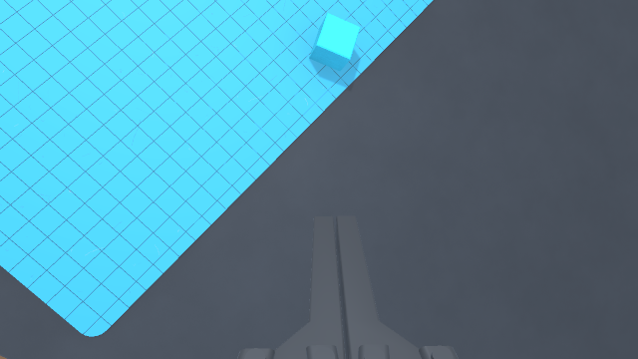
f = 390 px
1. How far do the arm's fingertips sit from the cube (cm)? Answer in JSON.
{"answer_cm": 25.2}
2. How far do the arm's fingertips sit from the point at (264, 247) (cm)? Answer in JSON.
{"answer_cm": 22.8}
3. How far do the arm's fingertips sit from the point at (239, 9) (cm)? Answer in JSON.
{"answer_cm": 29.4}
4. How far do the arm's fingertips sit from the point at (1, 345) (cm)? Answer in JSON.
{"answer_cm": 31.2}
